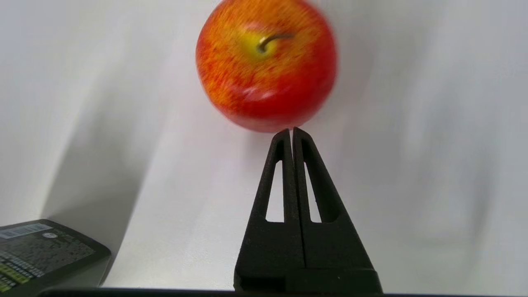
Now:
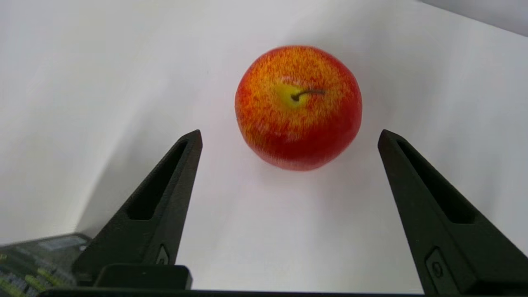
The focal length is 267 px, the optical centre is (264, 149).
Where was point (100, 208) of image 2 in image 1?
[66, 193]
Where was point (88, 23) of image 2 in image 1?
out of view
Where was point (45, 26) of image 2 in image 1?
out of view
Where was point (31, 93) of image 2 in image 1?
out of view
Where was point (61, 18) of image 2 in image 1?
out of view
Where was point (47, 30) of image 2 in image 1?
out of view
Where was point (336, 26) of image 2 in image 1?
out of view
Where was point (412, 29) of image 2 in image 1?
out of view
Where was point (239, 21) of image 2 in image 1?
out of view
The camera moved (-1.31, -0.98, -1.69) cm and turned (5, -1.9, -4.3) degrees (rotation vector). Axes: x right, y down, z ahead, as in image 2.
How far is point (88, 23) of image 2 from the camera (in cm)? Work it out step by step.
Same point in image 1: out of view, so can't triangulate
Depth ≈ 28.4 cm
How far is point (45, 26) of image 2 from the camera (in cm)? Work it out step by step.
Same point in image 1: out of view, so can't triangulate
Depth ≈ 28.3 cm
